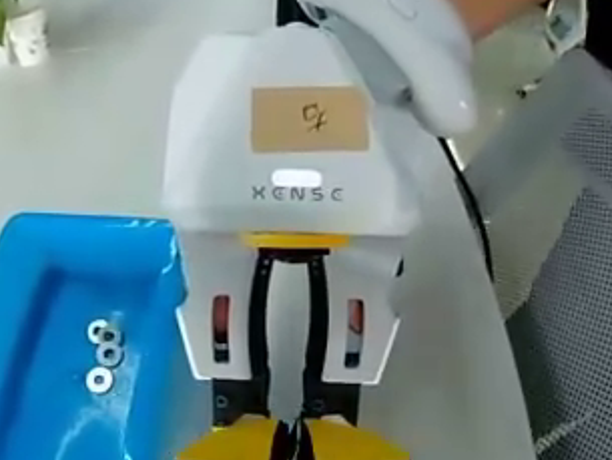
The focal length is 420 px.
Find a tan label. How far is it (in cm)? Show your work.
Pixel: (291, 117)
Endpoints: (251, 119), (366, 119)
Apparent size = 366 − 251 = 115 px
Real size ≈ 2.5 cm
Depth = focal length × real size / apparent size = 420 × 2.5 / 115 = 9.1 cm
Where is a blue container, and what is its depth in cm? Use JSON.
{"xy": [15, 428], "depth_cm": 18.5}
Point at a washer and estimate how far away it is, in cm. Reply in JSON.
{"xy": [101, 378], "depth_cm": 21.5}
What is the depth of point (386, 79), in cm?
9.7
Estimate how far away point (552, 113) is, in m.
0.283
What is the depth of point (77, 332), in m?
0.234
